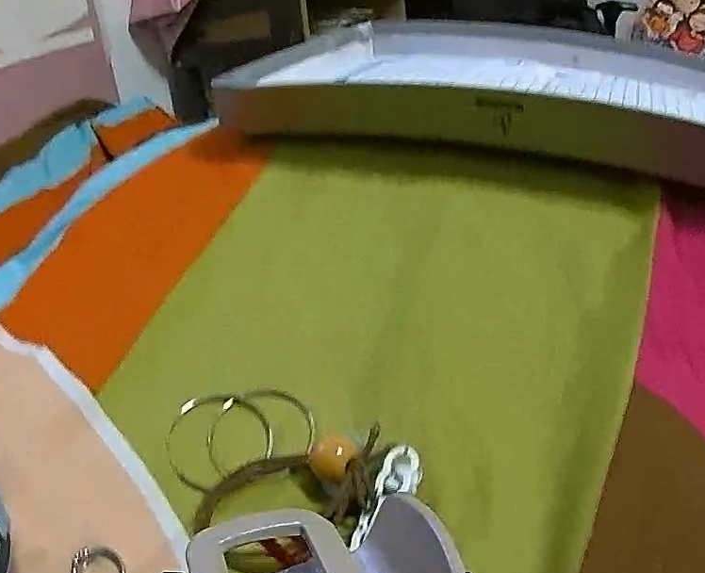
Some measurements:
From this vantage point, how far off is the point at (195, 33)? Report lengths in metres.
1.185 m
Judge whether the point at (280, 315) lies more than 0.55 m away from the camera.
Nope
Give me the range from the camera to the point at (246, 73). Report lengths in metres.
0.373 m
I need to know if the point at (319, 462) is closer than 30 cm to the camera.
Yep
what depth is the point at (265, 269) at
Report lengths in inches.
10.6 in
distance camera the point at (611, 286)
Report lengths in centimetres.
22.2 cm
